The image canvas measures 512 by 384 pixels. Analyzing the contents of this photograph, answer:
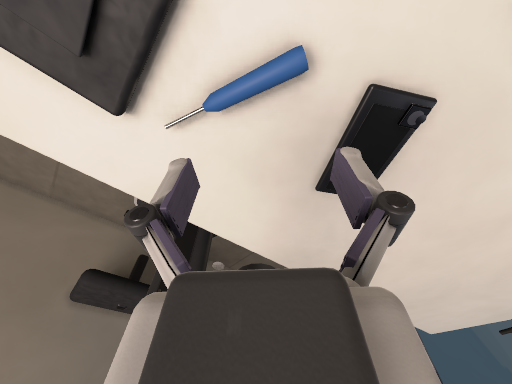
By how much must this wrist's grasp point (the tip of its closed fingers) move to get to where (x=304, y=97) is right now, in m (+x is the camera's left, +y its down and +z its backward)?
(-0.055, -0.102, -0.120)

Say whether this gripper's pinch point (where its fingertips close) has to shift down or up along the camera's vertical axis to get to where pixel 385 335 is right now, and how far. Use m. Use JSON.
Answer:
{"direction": "down", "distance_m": 0.045}

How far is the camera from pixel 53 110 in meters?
0.27

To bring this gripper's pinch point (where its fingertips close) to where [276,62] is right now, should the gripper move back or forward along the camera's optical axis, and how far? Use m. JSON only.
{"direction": "forward", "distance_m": 0.077}

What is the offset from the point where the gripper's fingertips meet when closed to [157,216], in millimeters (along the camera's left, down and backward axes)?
(52, 26, 36)

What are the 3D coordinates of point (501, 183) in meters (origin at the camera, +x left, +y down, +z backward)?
(-0.409, -0.014, -0.345)

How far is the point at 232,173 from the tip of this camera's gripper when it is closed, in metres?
0.20

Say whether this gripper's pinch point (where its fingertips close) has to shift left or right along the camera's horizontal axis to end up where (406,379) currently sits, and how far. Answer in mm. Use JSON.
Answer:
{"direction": "right", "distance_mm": 24}

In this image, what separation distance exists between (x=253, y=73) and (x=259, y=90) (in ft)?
0.06

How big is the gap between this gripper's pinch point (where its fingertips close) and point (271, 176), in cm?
20.5

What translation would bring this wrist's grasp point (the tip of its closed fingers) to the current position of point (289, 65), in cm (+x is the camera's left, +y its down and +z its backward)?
(-3.0, -11.4, -7.5)

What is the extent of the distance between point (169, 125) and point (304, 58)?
0.578ft

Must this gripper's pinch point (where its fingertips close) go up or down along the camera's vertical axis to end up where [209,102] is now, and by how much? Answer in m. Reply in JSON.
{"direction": "up", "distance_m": 0.090}

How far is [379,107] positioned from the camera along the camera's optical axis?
25.0cm

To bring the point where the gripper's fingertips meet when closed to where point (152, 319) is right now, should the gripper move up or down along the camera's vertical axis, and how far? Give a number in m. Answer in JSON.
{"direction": "down", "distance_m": 0.046}

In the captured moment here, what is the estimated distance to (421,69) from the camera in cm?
23.4

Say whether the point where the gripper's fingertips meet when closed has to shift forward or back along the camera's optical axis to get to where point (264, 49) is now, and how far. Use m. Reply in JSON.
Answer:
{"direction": "forward", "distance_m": 0.087}

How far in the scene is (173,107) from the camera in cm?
26.5

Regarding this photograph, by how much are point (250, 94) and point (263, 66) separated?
0.03 m

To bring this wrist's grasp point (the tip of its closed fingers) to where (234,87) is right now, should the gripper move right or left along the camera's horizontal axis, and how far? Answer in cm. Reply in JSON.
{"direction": "left", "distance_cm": 2.8}
